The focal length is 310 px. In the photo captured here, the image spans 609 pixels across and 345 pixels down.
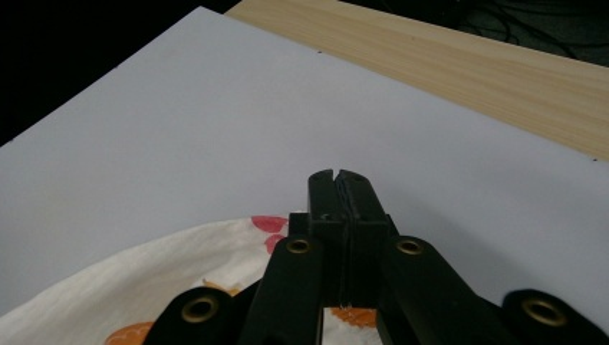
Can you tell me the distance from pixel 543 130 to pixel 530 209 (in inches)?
3.15

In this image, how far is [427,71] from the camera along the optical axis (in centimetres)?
26.0

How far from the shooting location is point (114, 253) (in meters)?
0.20

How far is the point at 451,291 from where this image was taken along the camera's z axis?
5.8cm

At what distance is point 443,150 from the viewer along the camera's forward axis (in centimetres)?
18.8

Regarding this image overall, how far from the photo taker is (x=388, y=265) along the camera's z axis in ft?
0.23

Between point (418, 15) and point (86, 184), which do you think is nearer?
point (86, 184)

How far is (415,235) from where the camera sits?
0.16m

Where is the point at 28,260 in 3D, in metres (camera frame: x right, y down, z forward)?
(-0.196, 0.063, 0.220)

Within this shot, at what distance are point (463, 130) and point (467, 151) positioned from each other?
17 mm

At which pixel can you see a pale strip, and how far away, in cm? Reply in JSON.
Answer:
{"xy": [466, 65], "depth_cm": 25.3}

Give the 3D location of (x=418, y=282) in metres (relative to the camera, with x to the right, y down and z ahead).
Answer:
(0.022, 0.021, 0.060)

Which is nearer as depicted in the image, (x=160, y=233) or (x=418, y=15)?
(x=160, y=233)

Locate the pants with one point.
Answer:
[144,286]

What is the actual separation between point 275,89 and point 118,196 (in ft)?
0.48

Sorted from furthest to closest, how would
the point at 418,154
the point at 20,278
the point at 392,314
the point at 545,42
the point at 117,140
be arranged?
the point at 545,42, the point at 117,140, the point at 20,278, the point at 418,154, the point at 392,314

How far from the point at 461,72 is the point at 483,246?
15.7 centimetres

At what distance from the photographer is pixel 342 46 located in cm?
30.7

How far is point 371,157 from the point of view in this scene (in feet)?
0.65
